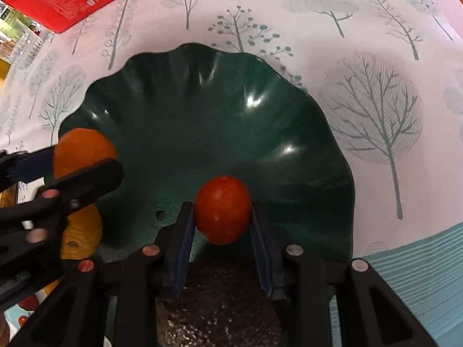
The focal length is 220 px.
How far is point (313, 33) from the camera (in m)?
0.15
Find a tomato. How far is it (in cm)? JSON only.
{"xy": [223, 214], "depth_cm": 10.5}
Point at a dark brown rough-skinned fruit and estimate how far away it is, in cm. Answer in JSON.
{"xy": [217, 324], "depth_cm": 7.3}
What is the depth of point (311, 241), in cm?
10.5
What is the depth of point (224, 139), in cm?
14.1
